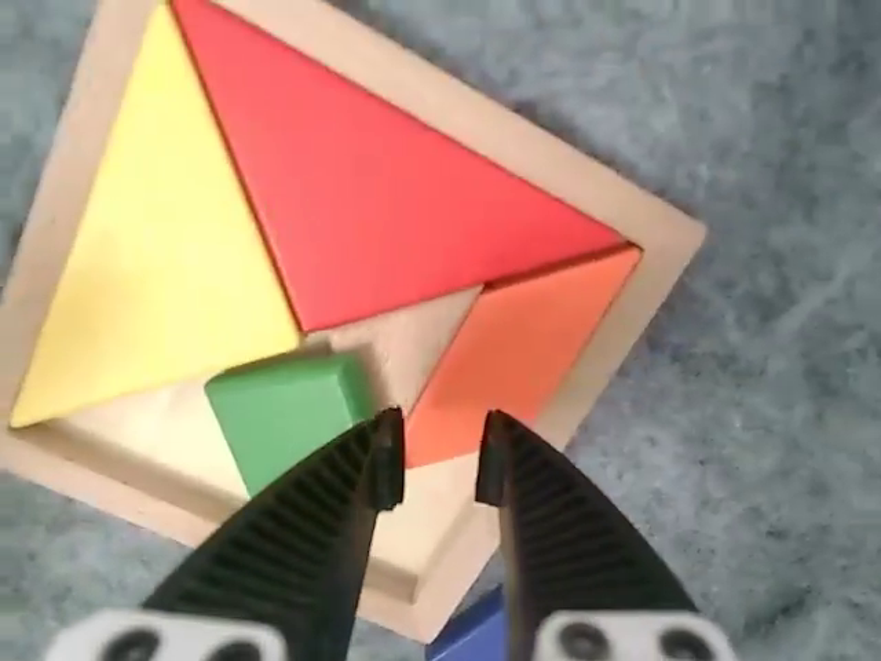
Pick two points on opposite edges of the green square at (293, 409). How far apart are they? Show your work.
Real size ≈ 3.6 cm
Opposite edges: (224, 439), (367, 378)
Apparent size = √((367 − 224)² + (439 − 378)²) = 155 px
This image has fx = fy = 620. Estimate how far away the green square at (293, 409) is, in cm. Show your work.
Depth = focal length × real size ÷ apparent size = 620 × 3.6 ÷ 155 = 14.4 cm
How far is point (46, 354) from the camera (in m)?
0.135
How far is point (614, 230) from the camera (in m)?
0.126
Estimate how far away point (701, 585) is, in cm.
16.5
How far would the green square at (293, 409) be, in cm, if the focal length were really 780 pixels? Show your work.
Depth = focal length × real size ÷ apparent size = 780 × 3.6 ÷ 155 = 18.1 cm
